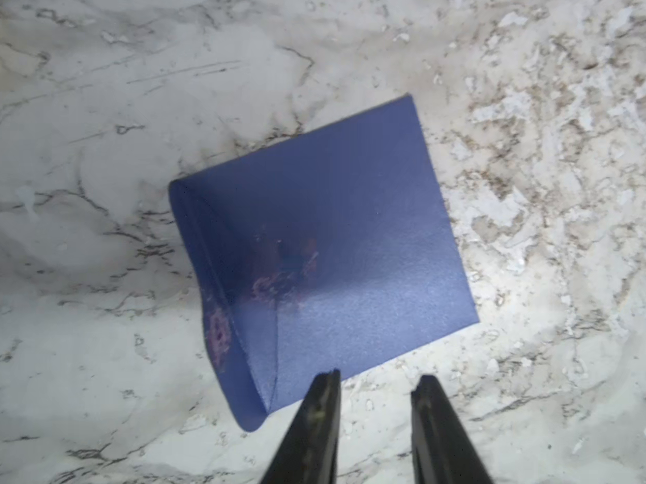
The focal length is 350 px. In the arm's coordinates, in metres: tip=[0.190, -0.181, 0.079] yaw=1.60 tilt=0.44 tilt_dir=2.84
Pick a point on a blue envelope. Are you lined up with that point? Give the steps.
Blue envelope: at (342, 222)
Spot straight below the gripper: (347, 294)
Error right in the image ≈ -0.002 m
Error up in the image ≈ 0.032 m
Image right, in the arm's axes = (cos(yaw), sin(yaw)) = (cos(1.60), sin(1.60)) = (-0.029, 1.000)
Image up, in the arm's axes = (-sin(yaw), cos(yaw)) = (-1.000, -0.029)
Move = error right * image right + error up * image up = -0.002 * (-0.029, 1.000) + 0.032 * (-1.000, -0.029) = (-0.032, -0.003) m
Target = tip + move = (0.190, -0.181) + (-0.032, -0.003) = (0.158, -0.184) m
Length of the move = sqrt((-0.032)^2 + (-0.003)^2) = 0.032 m
Lined up (within 0.02 m)? 0.032 >= 0.02, so no
